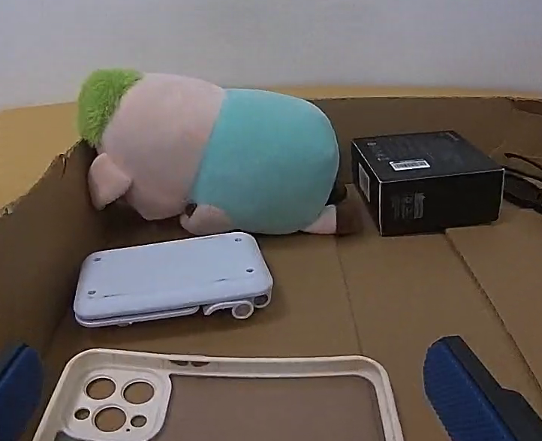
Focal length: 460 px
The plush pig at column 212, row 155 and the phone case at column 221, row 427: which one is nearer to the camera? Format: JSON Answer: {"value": "phone case"}
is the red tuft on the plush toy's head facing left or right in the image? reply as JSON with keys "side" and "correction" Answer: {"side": "left", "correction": "the tuft is green, not red"}
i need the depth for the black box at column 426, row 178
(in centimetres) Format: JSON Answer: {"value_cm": 30.9}
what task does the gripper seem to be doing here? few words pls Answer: picking items from a cardboard box
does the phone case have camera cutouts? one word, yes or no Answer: Yes
